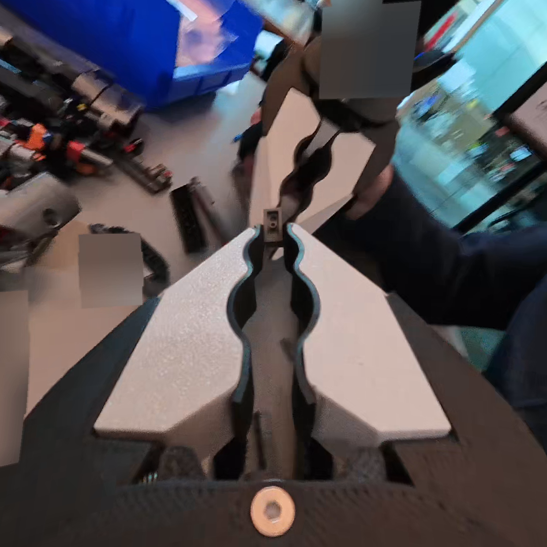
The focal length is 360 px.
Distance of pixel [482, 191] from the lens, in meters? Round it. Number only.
4.09
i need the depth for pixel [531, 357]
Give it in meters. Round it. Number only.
0.33
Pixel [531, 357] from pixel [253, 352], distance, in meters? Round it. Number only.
0.26
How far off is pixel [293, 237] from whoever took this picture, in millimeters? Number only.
121
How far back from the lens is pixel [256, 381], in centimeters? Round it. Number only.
23
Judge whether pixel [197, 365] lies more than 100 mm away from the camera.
No.
